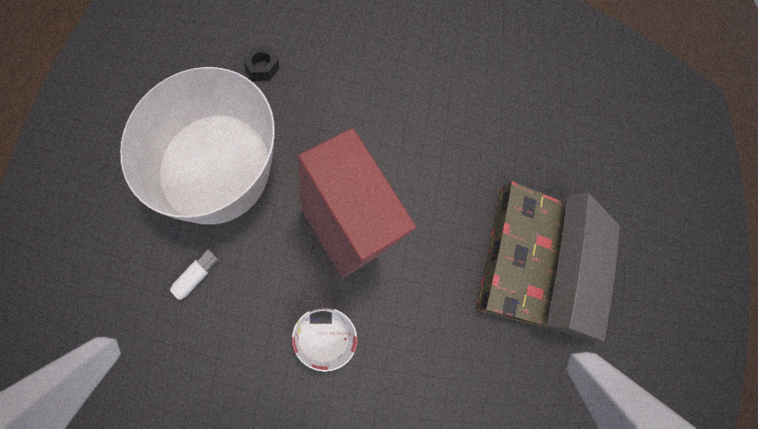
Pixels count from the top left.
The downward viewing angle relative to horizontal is 73 degrees.
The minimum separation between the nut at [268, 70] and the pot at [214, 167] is 43 mm.
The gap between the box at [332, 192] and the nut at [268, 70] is 139 mm.
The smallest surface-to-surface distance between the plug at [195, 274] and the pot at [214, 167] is 23 mm.
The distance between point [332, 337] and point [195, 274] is 133 mm.
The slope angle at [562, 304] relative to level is 65 degrees.
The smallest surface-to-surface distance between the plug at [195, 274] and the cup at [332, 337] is 91 mm.
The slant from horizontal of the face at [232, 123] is 0 degrees.
